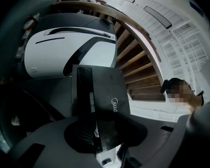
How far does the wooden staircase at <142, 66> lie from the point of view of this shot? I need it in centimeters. 116.2 centimeters
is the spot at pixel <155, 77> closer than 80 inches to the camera Yep
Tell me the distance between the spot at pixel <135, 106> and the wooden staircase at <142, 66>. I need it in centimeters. 148.0 centimeters
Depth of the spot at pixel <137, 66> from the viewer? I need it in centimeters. 128.3 centimeters
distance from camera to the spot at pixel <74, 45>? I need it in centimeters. 31.4 centimeters
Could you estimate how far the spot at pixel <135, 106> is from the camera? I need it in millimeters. 1851 millimeters
